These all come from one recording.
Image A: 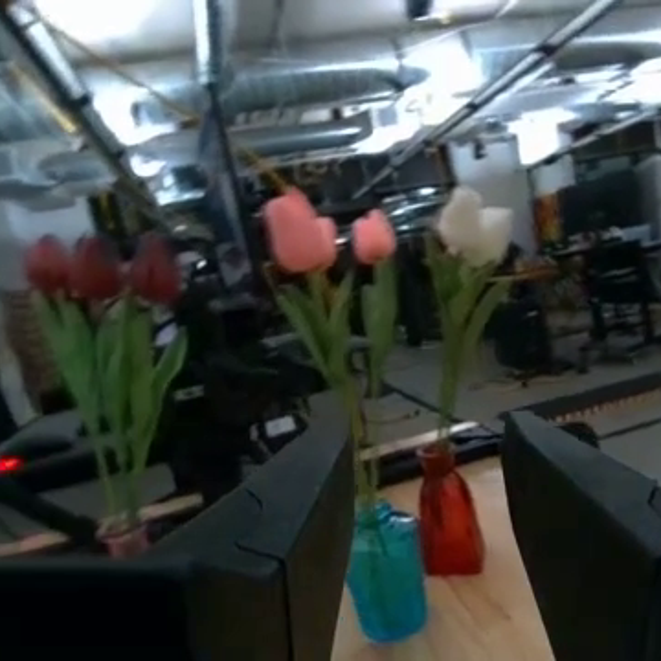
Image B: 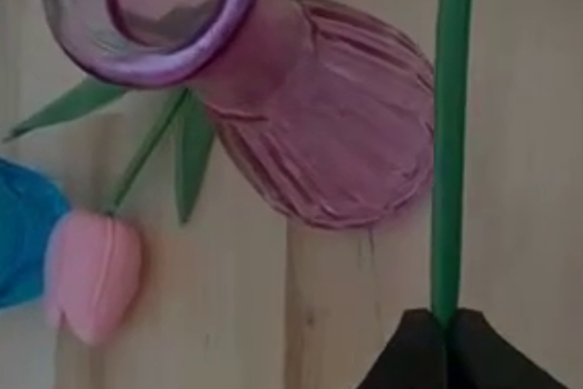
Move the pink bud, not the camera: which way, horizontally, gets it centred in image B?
right
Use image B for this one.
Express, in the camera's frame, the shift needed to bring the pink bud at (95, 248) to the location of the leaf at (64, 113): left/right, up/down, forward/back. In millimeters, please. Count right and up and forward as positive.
(-17, +50, +12)
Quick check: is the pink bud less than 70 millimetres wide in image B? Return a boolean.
true
